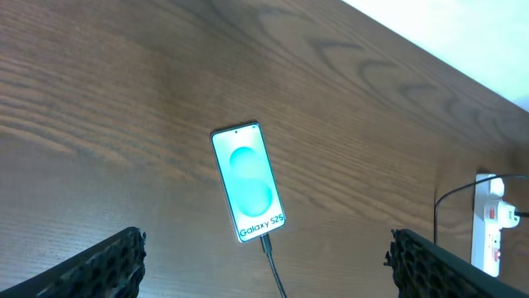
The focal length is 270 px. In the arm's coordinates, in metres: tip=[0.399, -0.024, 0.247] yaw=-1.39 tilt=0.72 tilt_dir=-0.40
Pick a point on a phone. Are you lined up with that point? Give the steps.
Phone: at (237, 141)
Spot straight below the gripper: (175, 200)
Error right in the image: about 0.074 m
Error up in the image: about 0.075 m
Image right, in the arm's axes = (cos(yaw), sin(yaw)) = (cos(-1.39), sin(-1.39)) = (0.180, -0.984)
Image up, in the arm's axes = (-sin(yaw), cos(yaw)) = (0.984, 0.180)
Move = error right * image right + error up * image up = 0.074 * (0.180, -0.984) + 0.075 * (0.984, 0.180) = (0.087, -0.059) m
New position = tip + move = (0.399, -0.024) + (0.087, -0.059) = (0.486, -0.083) m
Distance to move = sqrt(0.087^2 + (-0.059)^2) = 0.105 m
Lined up (within 0.02 m)? 0.105 >= 0.02, so no
